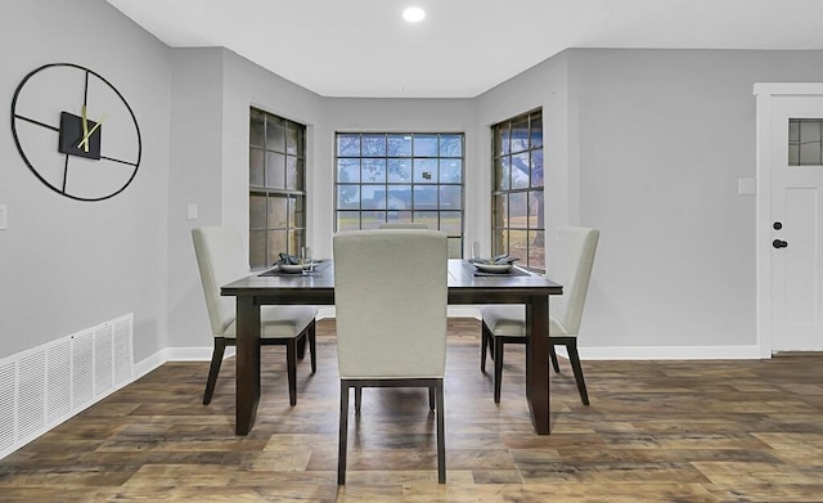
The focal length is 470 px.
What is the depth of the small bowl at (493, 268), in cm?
253.9
